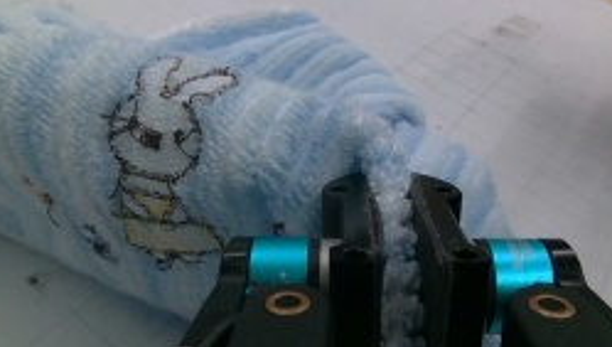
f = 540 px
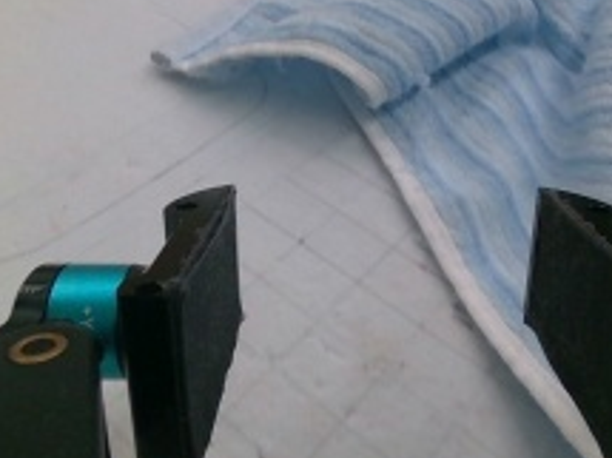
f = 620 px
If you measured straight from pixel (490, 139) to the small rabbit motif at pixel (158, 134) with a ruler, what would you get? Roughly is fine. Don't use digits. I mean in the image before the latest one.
twenty centimetres
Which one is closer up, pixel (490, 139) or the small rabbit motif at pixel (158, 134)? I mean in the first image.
the small rabbit motif at pixel (158, 134)
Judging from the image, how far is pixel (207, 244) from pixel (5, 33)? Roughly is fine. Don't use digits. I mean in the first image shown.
seven centimetres
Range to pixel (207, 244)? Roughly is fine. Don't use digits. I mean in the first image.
thirteen centimetres
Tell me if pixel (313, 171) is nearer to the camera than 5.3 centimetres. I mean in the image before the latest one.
nope
